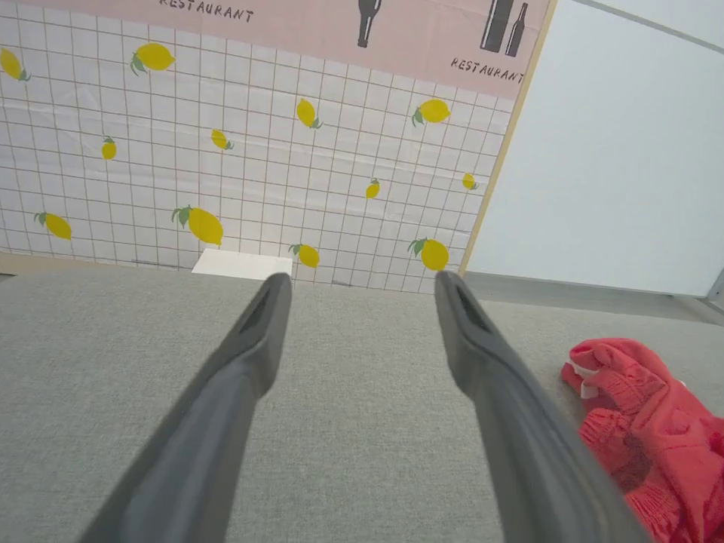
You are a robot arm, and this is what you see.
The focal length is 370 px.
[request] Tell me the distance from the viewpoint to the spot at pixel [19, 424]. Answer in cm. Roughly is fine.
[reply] Approximately 22 centimetres
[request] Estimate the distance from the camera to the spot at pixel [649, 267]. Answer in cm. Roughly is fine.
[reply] Approximately 132 centimetres
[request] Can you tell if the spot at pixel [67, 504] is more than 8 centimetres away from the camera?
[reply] Yes
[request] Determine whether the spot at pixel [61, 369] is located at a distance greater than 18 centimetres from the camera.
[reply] Yes
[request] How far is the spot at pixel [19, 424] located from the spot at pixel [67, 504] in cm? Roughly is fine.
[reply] Approximately 7 centimetres
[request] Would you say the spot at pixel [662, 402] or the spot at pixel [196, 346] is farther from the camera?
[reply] The spot at pixel [196, 346]
